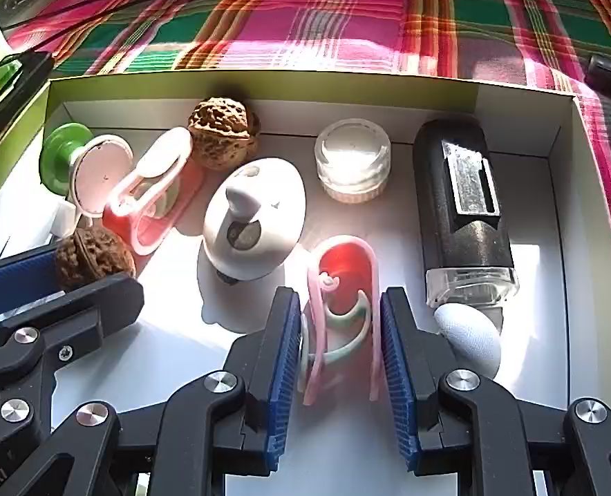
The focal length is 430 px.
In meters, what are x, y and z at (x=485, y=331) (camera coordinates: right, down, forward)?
(0.046, 0.023, 0.103)

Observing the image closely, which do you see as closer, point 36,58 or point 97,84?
point 97,84

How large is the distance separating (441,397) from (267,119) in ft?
0.426

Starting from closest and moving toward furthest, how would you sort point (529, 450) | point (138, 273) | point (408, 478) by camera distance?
point (529, 450), point (408, 478), point (138, 273)

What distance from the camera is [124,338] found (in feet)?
0.459

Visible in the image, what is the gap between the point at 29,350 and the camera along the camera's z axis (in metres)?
0.091

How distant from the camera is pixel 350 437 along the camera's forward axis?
115 mm

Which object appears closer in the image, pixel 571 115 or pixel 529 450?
pixel 529 450

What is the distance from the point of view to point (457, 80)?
13.3 cm

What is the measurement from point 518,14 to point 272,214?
216 mm

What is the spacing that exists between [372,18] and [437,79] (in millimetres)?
117

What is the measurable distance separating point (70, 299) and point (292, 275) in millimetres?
73

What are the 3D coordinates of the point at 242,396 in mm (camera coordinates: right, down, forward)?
(-13, 30, 82)

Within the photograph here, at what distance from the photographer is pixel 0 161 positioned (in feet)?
0.517

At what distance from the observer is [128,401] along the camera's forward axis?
0.129m

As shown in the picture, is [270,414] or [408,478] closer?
[270,414]

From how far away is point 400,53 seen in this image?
0.201 meters

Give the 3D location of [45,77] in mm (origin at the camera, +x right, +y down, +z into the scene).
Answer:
(-189, -114, 245)

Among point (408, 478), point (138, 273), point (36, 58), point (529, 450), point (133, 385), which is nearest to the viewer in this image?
point (529, 450)

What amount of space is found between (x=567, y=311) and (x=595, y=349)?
0.026 m

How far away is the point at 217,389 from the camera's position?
82mm

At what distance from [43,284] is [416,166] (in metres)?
0.143

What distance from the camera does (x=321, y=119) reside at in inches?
6.42
